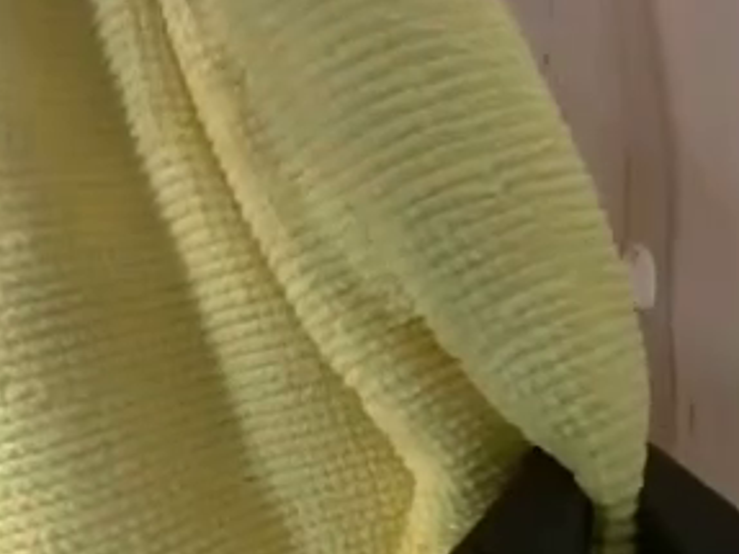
Work out how far the yellow towel near (x=601, y=467) is from the camera's viewpoint.
Answer:
3.4 in
Work out how far the spot at pixel (x=390, y=369) is from the camera's viewpoint.
Answer:
3.7 in
Work out how far the spot at pixel (x=696, y=132) is from the camera's viewpoint.
Answer:
4.3 in
Work out how far the spot at pixel (x=14, y=390) is from the camera's viewpoint.
Answer:
3.9 in
Work out how far the spot at pixel (x=542, y=60) is from the camera's viewpoint.
Answer:
4.3 in
